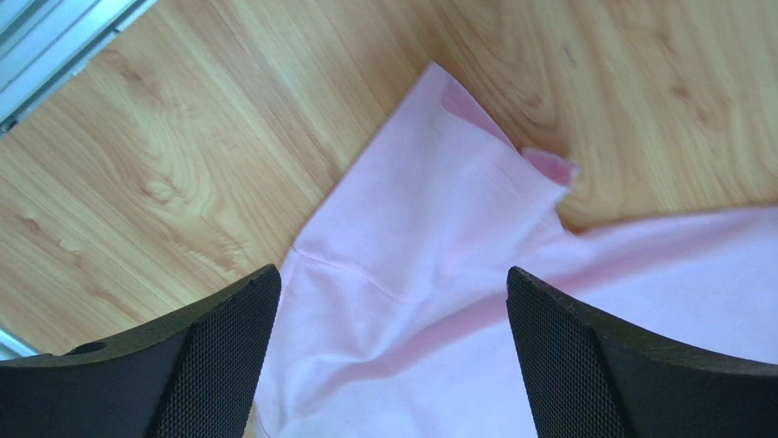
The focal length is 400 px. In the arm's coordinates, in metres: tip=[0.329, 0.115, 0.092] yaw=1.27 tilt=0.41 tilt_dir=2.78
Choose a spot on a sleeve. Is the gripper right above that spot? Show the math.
Sleeve: pixel (439, 201)
Going straight down, the gripper lands at: (390, 187)
Gap right in the image ~ 0.028 m
Gap up in the image ~ -0.009 m
Image right, in the arm's axes = (cos(yaw), sin(yaw)) = (cos(1.27), sin(1.27)) = (0.296, 0.955)
Image up, in the arm's axes = (-sin(yaw), cos(yaw)) = (-0.955, 0.296)
Move = gap right * image right + gap up * image up = 0.028 * (0.296, 0.955) + (-0.009) * (-0.955, 0.296) = (0.017, 0.024) m
Goal = tip + move = (0.329, 0.115) + (0.017, 0.024) = (0.346, 0.139) m
Length of the move = sqrt(0.017**2 + 0.024**2) = 0.029 m
Lined up (within 0.02 m)? 0.029 >= 0.02, so no
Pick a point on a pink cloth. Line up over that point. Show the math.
Pink cloth: pixel (392, 362)
Going straight down, the gripper lands at: (390, 187)
Gap right in the image ~ 0.002 m
Gap up in the image ~ -0.142 m
Image right, in the arm's axes = (cos(yaw), sin(yaw)) = (cos(1.27), sin(1.27)) = (0.296, 0.955)
Image up, in the arm's axes = (-sin(yaw), cos(yaw)) = (-0.955, 0.296)
Move = gap right * image right + gap up * image up = 0.002 * (0.296, 0.955) + (-0.142) * (-0.955, 0.296) = (0.136, -0.040) m
Goal = tip + move = (0.329, 0.115) + (0.136, -0.040) = (0.465, 0.075) m
Length of the move = sqrt(0.136**2 + (-0.040)**2) = 0.142 m
Lined up already (within 0.02 m)? 0.142 >= 0.02, so no
